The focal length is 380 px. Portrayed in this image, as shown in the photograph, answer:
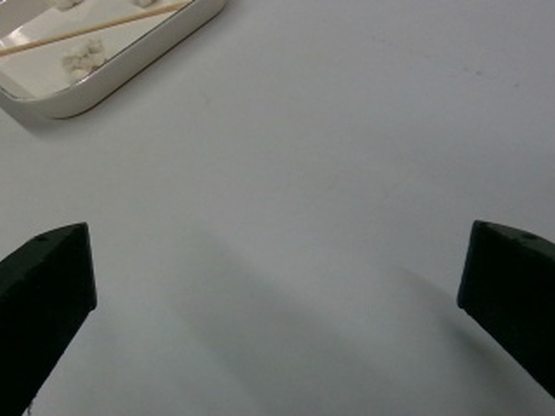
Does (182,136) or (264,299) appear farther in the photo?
(182,136)

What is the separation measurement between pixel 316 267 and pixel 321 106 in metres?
0.076

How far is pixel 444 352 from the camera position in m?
0.102

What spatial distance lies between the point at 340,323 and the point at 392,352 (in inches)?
0.59

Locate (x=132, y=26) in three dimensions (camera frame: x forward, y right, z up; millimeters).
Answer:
(227, -91, 114)

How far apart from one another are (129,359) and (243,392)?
37 millimetres

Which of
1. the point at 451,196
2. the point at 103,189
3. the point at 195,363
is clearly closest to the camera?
the point at 195,363

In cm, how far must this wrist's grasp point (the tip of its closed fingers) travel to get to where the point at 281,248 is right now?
1.5

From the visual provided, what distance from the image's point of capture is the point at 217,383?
0.103 meters

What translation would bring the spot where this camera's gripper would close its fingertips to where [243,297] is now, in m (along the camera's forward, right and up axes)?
(0.005, -0.008, -0.021)

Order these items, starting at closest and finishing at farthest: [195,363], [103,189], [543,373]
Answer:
1. [543,373]
2. [195,363]
3. [103,189]

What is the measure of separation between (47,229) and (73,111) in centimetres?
7.1

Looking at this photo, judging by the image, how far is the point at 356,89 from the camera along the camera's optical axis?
0.166 meters

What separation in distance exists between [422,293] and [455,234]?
23 millimetres

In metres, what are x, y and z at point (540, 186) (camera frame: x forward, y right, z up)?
(0.127, 0.082, 0.007)

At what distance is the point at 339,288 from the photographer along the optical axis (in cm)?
11.5

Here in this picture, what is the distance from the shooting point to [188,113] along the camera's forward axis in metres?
0.174

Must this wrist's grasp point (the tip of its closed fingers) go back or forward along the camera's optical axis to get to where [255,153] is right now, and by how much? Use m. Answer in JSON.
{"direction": "forward", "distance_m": 0.040}

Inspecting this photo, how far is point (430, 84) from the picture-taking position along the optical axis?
0.162 m

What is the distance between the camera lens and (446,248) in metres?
0.119

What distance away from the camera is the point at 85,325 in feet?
0.387

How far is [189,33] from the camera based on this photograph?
21.3cm

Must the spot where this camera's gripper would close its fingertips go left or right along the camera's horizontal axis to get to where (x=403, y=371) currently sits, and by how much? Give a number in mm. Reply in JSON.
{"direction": "right", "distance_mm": 34}

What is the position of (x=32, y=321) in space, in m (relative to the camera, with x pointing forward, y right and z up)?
(0.062, -0.043, -0.020)

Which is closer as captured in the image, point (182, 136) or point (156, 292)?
point (156, 292)

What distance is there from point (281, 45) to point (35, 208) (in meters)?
0.141

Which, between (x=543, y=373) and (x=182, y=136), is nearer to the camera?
(x=543, y=373)
